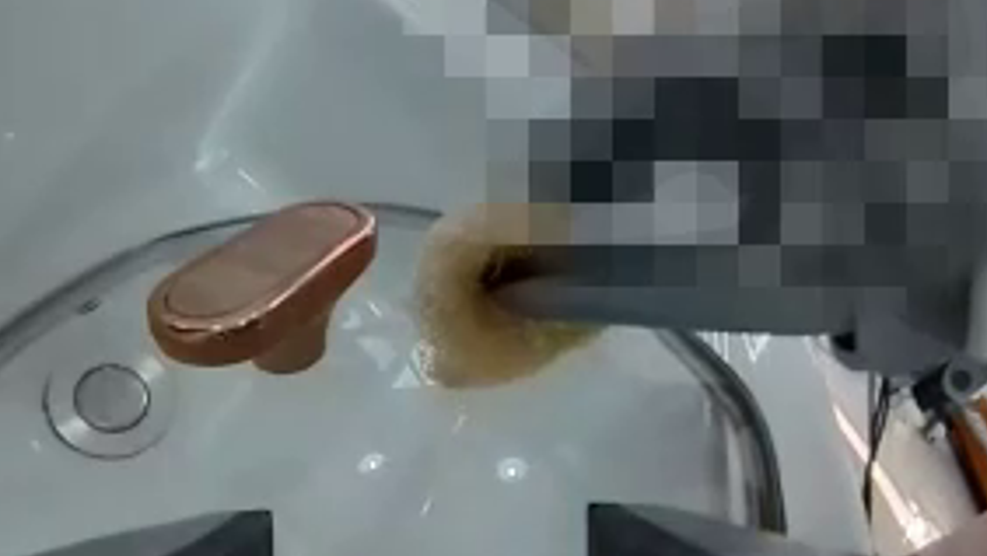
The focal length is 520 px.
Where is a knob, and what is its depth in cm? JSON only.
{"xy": [264, 281], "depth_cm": 12.6}
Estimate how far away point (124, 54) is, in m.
0.218
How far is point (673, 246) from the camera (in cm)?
13.5
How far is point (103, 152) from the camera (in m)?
0.240
